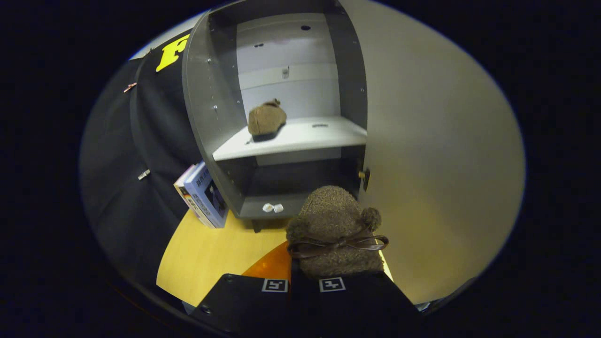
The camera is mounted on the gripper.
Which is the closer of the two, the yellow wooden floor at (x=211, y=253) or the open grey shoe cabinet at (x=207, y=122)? open grey shoe cabinet
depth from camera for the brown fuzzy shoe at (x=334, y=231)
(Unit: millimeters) 109
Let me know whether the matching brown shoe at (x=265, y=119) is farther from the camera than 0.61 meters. no
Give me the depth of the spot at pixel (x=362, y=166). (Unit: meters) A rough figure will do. 0.35
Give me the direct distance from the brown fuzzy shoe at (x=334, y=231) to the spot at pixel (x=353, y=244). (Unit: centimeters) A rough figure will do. 2
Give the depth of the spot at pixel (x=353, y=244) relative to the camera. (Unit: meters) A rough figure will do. 0.09
